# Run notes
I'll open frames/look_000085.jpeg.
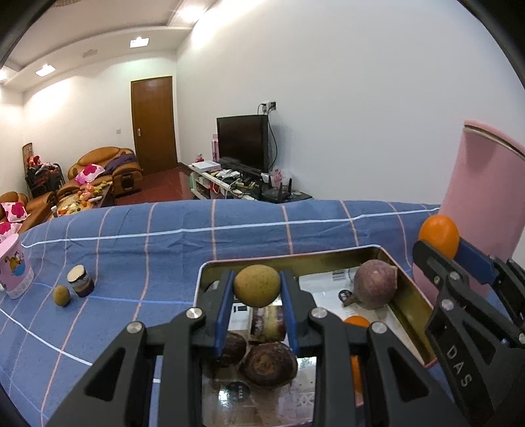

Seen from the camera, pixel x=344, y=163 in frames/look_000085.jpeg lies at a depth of 1051 mm.
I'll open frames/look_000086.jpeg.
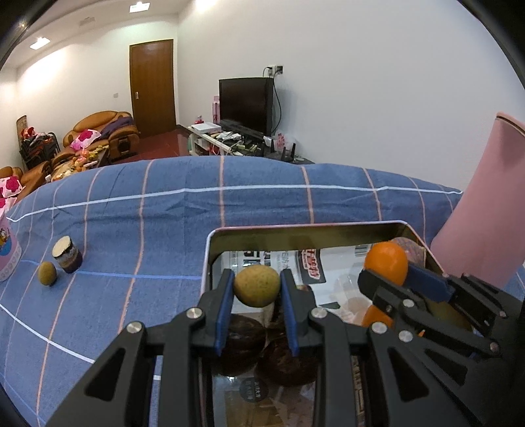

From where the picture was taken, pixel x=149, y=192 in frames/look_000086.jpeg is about 195 mm away.
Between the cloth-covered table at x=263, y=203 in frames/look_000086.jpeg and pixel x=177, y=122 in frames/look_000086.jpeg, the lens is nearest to the cloth-covered table at x=263, y=203 in frames/look_000086.jpeg.
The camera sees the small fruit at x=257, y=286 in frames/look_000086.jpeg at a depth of 104 mm.
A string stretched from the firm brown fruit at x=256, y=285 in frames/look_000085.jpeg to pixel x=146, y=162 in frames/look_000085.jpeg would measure 4366 mm.
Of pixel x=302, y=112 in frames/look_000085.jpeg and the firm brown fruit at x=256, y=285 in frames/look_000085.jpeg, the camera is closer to the firm brown fruit at x=256, y=285 in frames/look_000085.jpeg.
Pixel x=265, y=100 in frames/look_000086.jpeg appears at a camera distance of 1216 mm.
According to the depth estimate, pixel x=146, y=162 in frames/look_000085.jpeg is 3584 mm from the camera.
